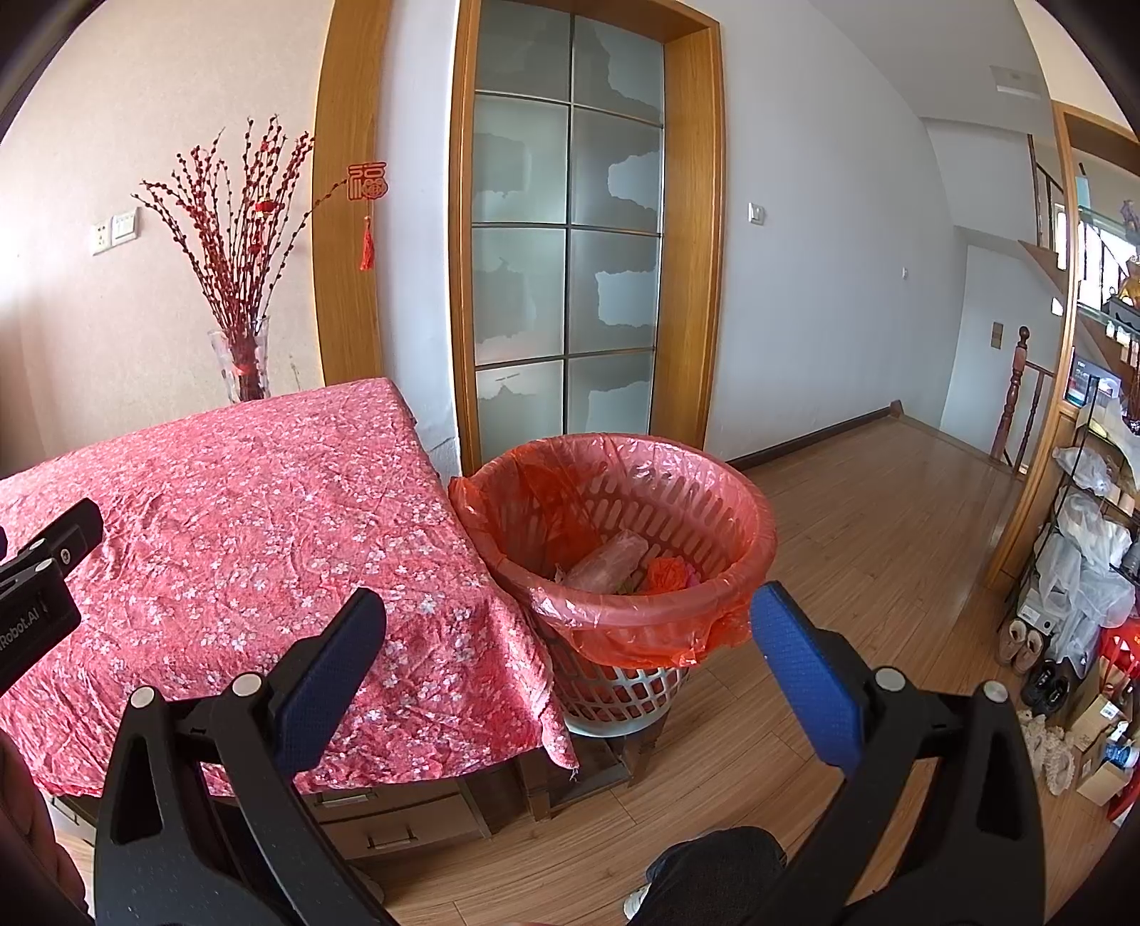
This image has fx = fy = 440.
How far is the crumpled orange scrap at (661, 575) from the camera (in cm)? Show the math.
Actual span ≈ 5.2 cm
Edges: (645, 575), (689, 575)
Span in the image = 689 - 645 = 44 px
Depth = focal length · actual span / span in the image = 440 · 5.2 / 44 = 52.0 cm
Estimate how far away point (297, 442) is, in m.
0.471
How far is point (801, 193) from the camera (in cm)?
158.7
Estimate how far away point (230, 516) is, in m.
0.319
